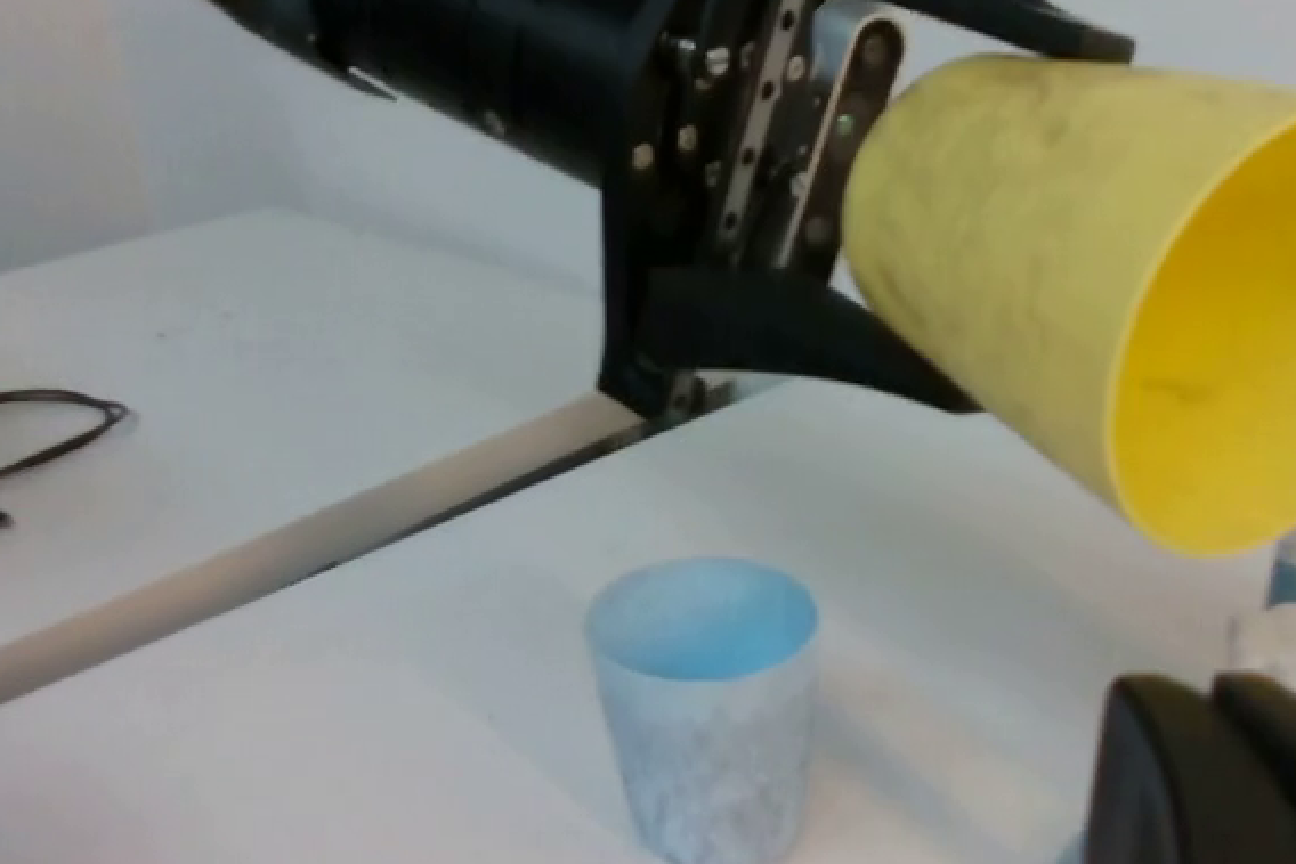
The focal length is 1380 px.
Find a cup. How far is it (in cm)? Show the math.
Pixel: (1066, 265)
Edges: (1099, 494), (1134, 70)
Apparent size = √((1134 - 1099)² + (494 - 70)²) = 425 px
Actual size ≈ 6.8 cm
Depth = focal length × actual size / apparent size = 1380 × 6.8 / 425 = 22.1 cm
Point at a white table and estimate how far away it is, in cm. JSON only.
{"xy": [384, 721], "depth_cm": 55.0}
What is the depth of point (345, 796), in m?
0.512
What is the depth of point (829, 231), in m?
0.299
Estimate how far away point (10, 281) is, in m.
1.108
